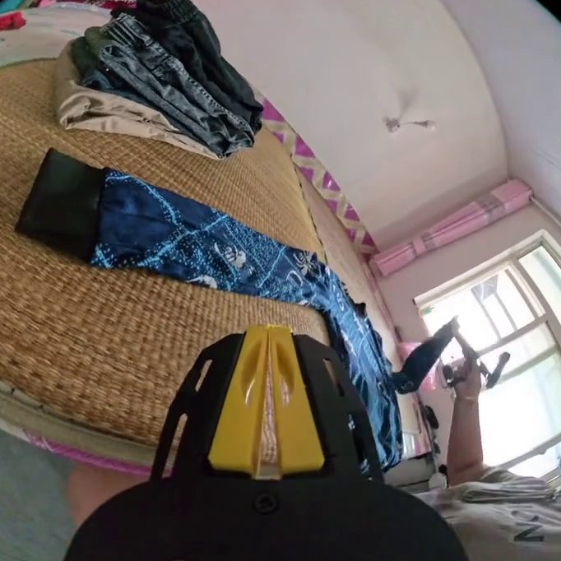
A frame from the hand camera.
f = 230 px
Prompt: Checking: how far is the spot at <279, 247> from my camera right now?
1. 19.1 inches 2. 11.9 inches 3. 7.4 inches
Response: 1

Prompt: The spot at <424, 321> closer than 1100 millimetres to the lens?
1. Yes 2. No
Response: 2

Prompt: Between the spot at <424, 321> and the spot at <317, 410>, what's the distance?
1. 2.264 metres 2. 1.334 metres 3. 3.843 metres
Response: 1

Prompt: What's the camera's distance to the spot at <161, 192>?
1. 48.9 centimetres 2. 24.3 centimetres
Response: 2

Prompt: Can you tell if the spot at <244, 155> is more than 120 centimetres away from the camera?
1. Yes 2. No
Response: 2

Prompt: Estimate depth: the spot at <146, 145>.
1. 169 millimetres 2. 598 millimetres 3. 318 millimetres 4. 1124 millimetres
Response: 3

